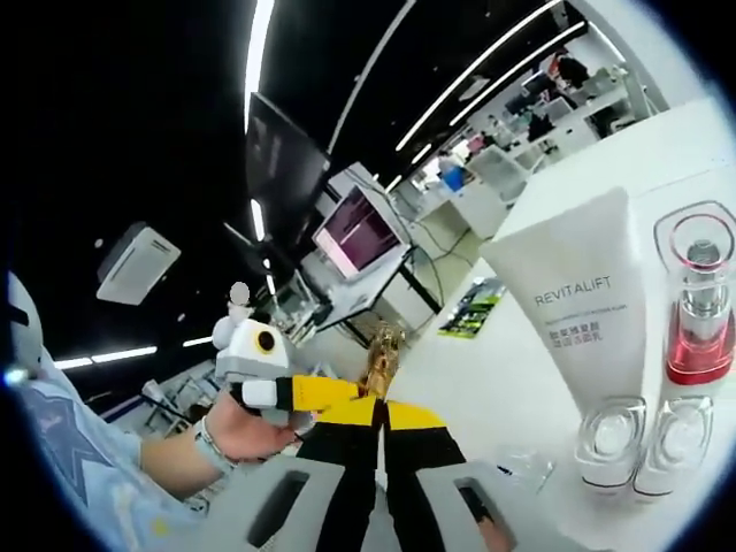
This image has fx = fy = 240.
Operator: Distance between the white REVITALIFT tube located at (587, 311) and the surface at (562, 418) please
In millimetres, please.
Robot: 164 millimetres
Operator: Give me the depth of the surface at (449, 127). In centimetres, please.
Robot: 462.6 centimetres
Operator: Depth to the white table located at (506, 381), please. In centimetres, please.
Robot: 24.4 centimetres
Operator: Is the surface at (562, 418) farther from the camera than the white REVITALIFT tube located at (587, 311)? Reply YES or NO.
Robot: YES
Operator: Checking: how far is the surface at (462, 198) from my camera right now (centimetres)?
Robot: 266.9 centimetres
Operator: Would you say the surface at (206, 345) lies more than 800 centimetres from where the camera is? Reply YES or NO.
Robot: NO
